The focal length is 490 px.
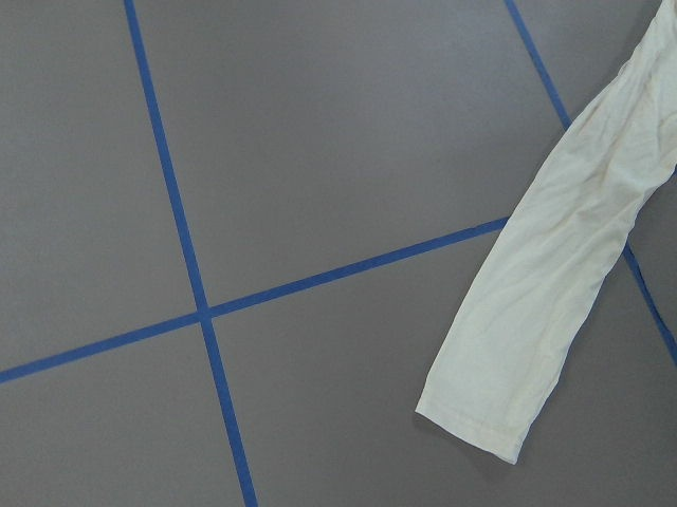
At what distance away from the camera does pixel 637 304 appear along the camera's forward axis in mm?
469

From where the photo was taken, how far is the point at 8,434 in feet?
1.319

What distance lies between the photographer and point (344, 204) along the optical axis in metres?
0.466

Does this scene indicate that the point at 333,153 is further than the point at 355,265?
Yes

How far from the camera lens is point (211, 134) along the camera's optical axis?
18.84 inches

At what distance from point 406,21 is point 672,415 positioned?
18.52 inches

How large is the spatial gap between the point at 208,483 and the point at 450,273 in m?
0.274

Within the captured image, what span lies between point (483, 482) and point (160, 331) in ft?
0.995

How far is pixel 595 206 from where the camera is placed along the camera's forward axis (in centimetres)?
48.2

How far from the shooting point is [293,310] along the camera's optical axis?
0.437 metres

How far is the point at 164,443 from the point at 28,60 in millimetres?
394

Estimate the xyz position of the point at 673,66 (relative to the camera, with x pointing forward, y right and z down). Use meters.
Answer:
(0.525, 0.359, -0.205)

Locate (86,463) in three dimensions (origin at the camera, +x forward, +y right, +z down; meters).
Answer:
(0.398, -0.205, 0.168)

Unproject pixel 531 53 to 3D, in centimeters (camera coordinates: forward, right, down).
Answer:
(53.6, 21.0, -22.2)

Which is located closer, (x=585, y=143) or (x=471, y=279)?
(x=471, y=279)

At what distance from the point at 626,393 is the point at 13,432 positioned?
1.744 ft

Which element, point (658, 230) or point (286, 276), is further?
point (658, 230)

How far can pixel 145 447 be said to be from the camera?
40.2cm

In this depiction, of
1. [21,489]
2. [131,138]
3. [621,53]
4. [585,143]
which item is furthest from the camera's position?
[621,53]

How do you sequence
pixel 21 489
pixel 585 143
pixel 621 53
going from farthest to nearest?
1. pixel 621 53
2. pixel 585 143
3. pixel 21 489

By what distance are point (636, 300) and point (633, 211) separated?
88 millimetres

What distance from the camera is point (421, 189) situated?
477mm

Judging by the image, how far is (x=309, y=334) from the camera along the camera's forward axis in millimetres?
433
